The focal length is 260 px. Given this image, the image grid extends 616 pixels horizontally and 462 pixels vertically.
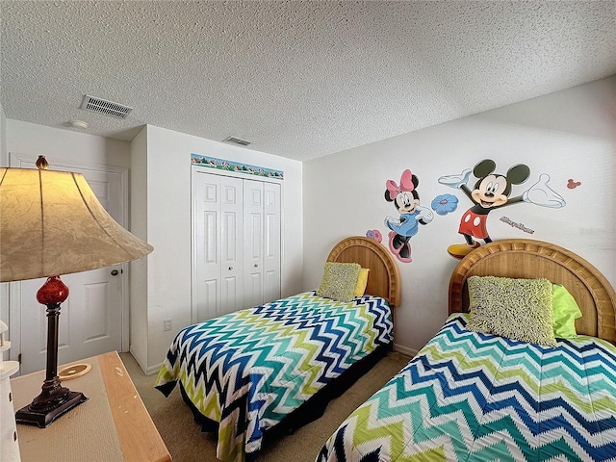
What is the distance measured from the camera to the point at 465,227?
2.46 meters

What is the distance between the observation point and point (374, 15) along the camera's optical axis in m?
1.29

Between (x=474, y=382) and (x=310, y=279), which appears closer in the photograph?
(x=474, y=382)

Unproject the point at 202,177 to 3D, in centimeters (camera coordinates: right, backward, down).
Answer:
(-118, -289, -60)

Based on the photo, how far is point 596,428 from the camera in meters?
1.00

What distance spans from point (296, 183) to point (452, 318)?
8.76ft

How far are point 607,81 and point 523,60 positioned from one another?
782mm

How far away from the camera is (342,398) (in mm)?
2092

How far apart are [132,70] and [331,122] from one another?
1608 millimetres

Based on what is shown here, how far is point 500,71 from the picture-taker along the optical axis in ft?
5.74

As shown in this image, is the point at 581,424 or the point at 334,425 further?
the point at 334,425

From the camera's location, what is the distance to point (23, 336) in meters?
2.42

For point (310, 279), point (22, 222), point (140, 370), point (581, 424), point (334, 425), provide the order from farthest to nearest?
point (310, 279), point (140, 370), point (334, 425), point (581, 424), point (22, 222)

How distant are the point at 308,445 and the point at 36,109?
3.31 metres

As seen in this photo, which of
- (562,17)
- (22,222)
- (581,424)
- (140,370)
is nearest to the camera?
(22,222)

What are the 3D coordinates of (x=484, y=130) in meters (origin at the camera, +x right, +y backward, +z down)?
(1.60, -2.36, -0.91)

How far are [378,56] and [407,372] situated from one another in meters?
1.84

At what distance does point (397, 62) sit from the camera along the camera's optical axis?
5.38 ft

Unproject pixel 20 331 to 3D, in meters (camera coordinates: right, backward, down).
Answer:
(-2.66, -2.40, 0.93)

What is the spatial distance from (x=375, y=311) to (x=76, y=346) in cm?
307

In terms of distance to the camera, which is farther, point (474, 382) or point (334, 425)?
point (334, 425)

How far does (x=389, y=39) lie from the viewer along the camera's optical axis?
1.45m

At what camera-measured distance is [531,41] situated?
1.46 meters
